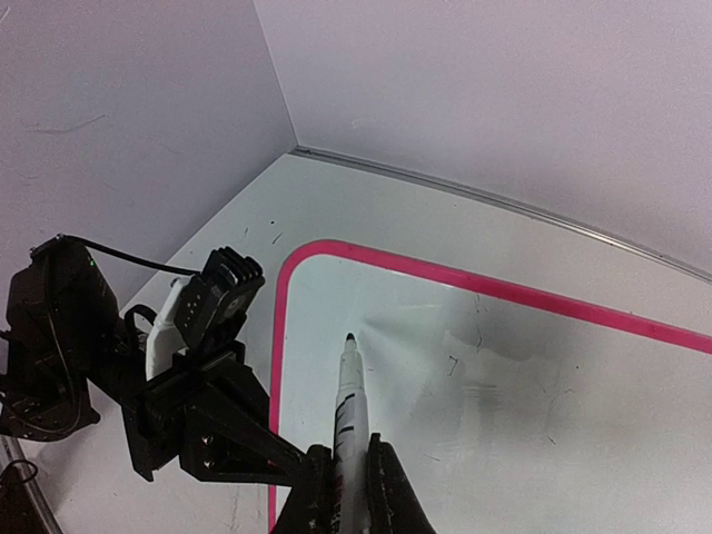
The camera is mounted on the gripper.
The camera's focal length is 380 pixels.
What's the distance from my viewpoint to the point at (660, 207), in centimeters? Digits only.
38.1
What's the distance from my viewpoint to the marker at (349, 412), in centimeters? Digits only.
9.9
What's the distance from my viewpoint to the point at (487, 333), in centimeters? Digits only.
14.1
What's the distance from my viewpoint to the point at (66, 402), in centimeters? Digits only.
20.9
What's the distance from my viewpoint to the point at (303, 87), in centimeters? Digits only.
64.6
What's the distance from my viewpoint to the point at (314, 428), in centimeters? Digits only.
18.5
